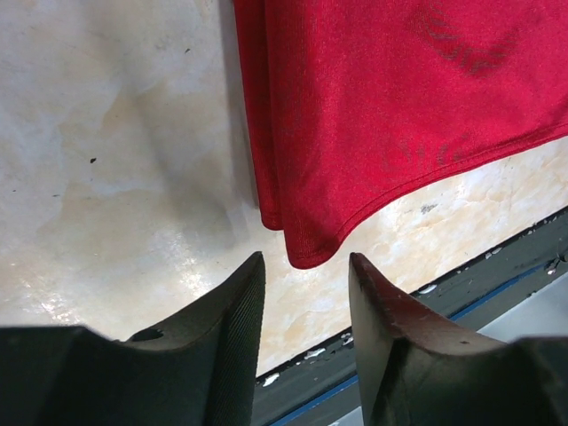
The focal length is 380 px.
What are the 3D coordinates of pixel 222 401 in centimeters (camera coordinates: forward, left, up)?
(7.3, 1.1, -3.5)

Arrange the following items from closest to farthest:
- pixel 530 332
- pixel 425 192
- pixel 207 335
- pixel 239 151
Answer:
1. pixel 207 335
2. pixel 239 151
3. pixel 425 192
4. pixel 530 332

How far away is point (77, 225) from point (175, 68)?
0.058 meters

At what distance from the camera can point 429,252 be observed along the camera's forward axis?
0.785 feet

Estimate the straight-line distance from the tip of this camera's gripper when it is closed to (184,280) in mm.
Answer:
51

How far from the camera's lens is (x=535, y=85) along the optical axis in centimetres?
18.1

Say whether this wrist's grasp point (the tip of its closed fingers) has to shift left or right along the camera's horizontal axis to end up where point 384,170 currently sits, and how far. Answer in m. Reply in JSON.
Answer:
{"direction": "right", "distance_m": 0.034}

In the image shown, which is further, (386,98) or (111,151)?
(386,98)

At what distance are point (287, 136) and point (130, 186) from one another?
0.053 meters

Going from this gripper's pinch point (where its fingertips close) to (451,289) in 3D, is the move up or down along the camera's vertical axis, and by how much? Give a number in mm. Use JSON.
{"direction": "down", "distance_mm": 40}

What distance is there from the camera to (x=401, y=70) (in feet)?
0.461

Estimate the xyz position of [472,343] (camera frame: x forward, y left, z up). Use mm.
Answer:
(63, -32, -22)

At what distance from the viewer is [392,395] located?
0.071 m

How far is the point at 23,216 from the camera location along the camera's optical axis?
0.115 metres

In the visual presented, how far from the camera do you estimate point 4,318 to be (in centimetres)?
13.2

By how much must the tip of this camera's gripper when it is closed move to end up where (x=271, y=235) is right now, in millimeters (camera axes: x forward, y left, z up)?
(17, 14, 10)

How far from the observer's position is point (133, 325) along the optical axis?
0.160m

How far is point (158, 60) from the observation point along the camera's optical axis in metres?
0.106

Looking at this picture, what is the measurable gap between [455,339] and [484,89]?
140mm

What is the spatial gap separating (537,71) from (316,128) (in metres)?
0.129

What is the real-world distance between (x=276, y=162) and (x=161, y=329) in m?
0.070

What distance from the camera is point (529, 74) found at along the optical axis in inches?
6.87

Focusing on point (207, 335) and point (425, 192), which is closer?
point (207, 335)

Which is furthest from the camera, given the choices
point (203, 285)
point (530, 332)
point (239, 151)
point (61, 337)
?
point (530, 332)

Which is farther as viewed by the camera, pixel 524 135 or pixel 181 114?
pixel 524 135

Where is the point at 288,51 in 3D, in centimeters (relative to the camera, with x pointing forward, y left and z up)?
(11.0, -0.2, 4.6)

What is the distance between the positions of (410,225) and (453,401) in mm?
170
